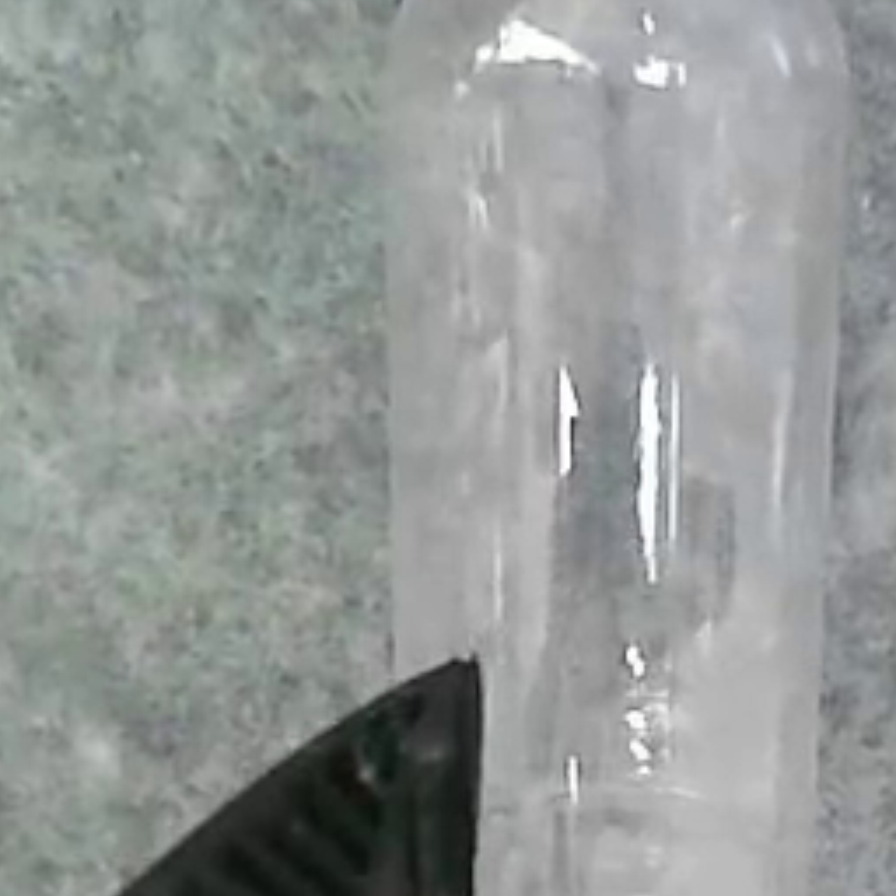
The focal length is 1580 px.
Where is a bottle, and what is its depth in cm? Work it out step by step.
Position in the image: (614, 64)
Opposite edges: (390, 332), (834, 332)
Apparent span = 834 − 390 = 444 px
True span ≈ 4.8 cm
Depth = focal length × true span ÷ apparent span = 1580 × 4.8 ÷ 444 = 17.1 cm
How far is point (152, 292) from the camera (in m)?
0.16
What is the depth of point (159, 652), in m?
0.17
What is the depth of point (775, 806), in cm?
17.2
